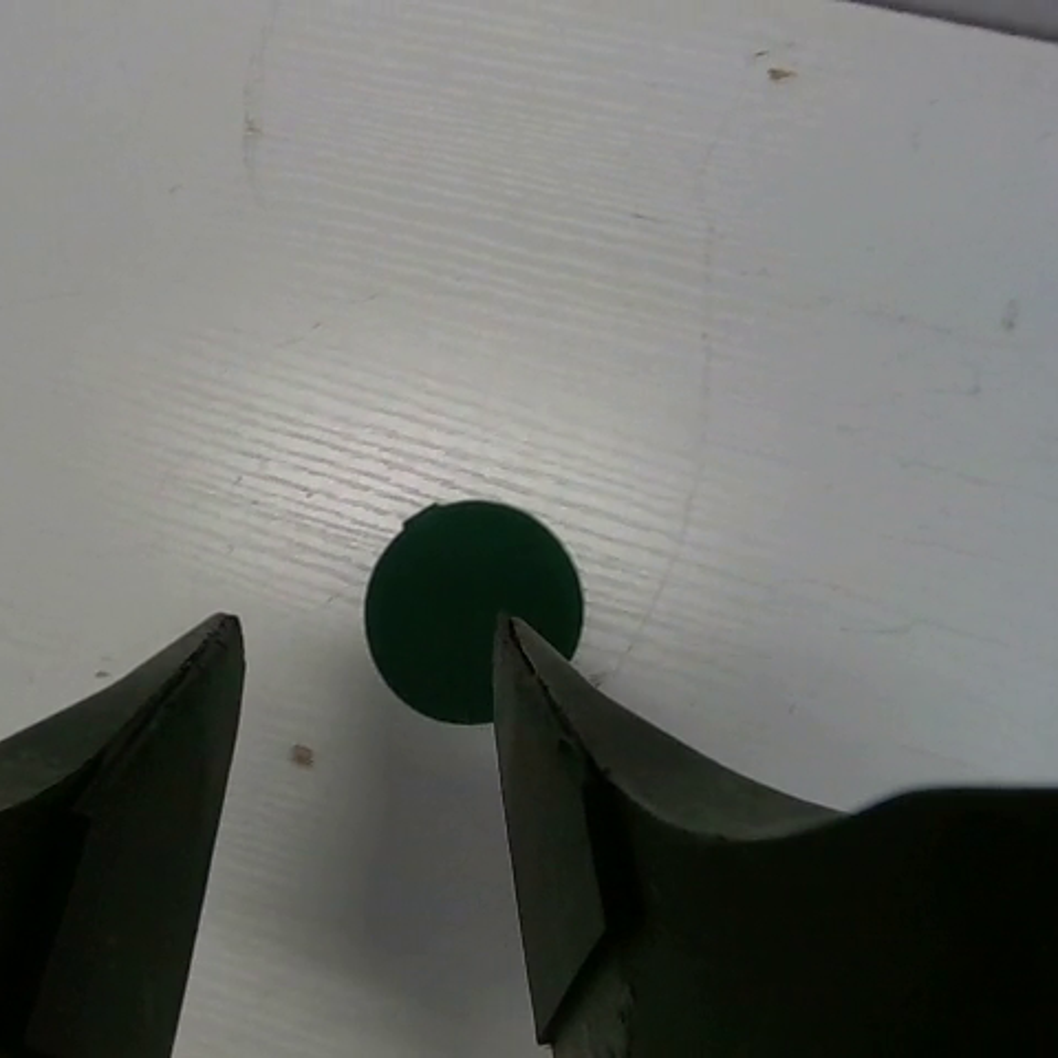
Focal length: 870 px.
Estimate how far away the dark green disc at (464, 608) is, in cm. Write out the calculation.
Real size ~ 5.4 cm
Edge pixels: (382, 675), (554, 536)
Size in pixels = sqrt((554 - 382)**2 + (675 - 536)**2) = 221 px
Distance = focal length * real size / size in pixels = 870 * 5.4 / 221 = 21.3 cm
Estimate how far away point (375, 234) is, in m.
0.22
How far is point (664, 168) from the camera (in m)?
0.21
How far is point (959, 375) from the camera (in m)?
0.20
